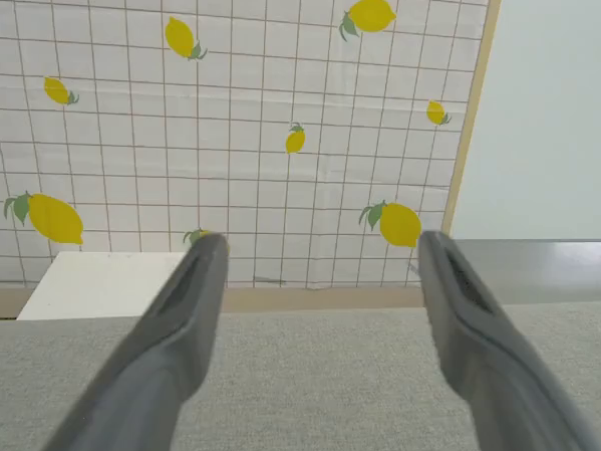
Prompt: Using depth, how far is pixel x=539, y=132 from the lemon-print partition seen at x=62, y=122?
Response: Measured point to point, pixel x=539, y=132 and the lemon-print partition seen at x=62, y=122 are 95.0 centimetres apart.

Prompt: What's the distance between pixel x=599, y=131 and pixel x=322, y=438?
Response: Straight-line distance, pixel x=599, y=131 to pixel x=322, y=438: 110.7 centimetres.

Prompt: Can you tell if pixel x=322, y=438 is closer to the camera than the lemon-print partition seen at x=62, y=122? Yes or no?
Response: yes

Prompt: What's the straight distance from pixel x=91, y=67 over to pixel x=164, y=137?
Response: The straight-line distance between pixel x=91, y=67 and pixel x=164, y=137 is 14.5 centimetres.

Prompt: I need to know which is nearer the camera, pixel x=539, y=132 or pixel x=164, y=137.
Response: Looking at pixel x=539, y=132 and pixel x=164, y=137, what sits nearer the lens is pixel x=164, y=137.

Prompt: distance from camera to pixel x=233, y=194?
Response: The distance from the camera to pixel x=233, y=194 is 85.0 centimetres.

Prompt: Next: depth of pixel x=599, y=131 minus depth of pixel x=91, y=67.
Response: With pixel x=91, y=67 set to zero depth, pixel x=599, y=131 sits at 36.6 centimetres.

